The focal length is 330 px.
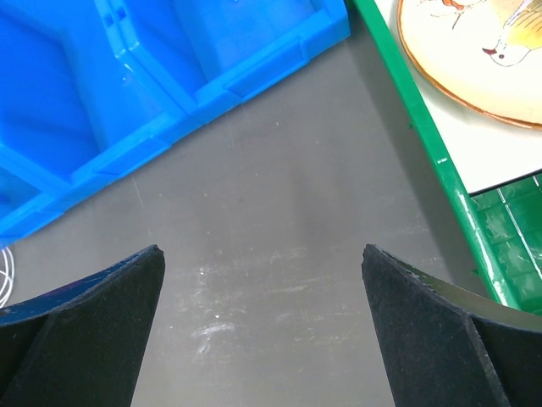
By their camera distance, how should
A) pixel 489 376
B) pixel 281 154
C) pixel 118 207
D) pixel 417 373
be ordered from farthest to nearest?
pixel 118 207, pixel 281 154, pixel 417 373, pixel 489 376

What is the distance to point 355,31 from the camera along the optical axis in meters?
0.30

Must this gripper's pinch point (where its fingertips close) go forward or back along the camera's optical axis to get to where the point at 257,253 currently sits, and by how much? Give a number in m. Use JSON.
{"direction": "forward", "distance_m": 0.170}

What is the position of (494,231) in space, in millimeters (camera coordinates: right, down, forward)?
(174, 20, 256)

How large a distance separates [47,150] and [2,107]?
48 mm

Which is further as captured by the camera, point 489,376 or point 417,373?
point 417,373

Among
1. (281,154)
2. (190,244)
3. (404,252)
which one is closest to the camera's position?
(404,252)

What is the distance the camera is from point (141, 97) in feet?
1.20

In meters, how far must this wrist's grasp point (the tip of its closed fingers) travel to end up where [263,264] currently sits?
0.17

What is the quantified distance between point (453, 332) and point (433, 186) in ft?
0.73

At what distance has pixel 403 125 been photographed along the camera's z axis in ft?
0.93

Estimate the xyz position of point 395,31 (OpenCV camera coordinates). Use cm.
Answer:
(10.0, -14.0, 26.4)

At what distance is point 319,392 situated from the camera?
29.3 cm

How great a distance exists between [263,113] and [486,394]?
0.29 metres

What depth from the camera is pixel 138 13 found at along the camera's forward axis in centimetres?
25.8

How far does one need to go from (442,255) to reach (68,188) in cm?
34.7

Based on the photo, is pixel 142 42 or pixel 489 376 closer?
pixel 489 376

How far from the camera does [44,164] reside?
30.1 centimetres

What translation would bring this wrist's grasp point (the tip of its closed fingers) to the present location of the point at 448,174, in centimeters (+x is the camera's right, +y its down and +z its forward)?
(11.9, -4.1, 6.5)

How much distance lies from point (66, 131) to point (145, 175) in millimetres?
91

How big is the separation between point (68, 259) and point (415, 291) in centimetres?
41.0

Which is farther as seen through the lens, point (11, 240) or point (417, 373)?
point (11, 240)

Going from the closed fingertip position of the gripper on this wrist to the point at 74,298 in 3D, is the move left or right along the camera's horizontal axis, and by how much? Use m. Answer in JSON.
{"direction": "left", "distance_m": 0.047}

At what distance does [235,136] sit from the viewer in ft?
1.09

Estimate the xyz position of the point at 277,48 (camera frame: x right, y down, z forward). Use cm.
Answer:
(0.5, -12.5, 26.3)

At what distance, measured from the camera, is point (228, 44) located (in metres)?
0.34

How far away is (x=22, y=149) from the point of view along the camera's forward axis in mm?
287
